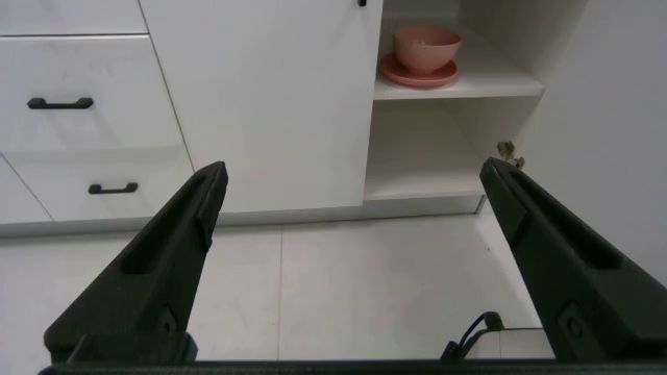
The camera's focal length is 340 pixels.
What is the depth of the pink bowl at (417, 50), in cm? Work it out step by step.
Real size: about 12.8 cm
Edge pixels: (394, 50), (456, 50)
Apparent size = 456 - 394 = 62 px
Distance = focal length * real size / apparent size = 340 * 12.8 / 62 = 70.2 cm
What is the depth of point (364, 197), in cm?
88.7
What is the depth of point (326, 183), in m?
0.813
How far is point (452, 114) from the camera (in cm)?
109.3
